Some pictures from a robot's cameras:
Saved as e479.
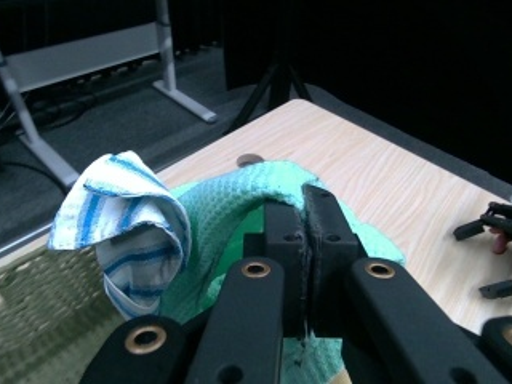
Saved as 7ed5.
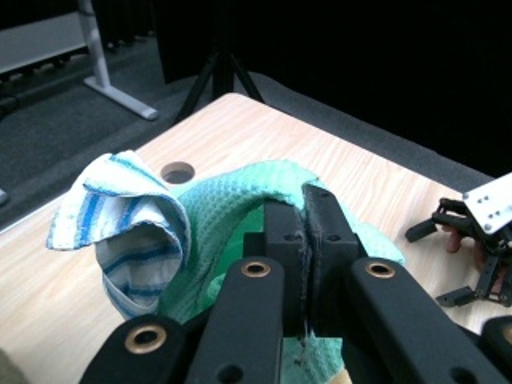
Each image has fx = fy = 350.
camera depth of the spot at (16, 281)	38 cm
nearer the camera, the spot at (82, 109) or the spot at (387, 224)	the spot at (387, 224)
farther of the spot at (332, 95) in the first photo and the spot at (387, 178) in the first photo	the spot at (332, 95) in the first photo
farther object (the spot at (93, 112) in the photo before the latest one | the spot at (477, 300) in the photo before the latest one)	the spot at (93, 112) in the photo before the latest one
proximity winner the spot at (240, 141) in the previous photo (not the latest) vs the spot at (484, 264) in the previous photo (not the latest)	the spot at (484, 264) in the previous photo (not the latest)
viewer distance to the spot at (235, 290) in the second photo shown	6 cm
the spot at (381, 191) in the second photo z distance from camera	54 cm
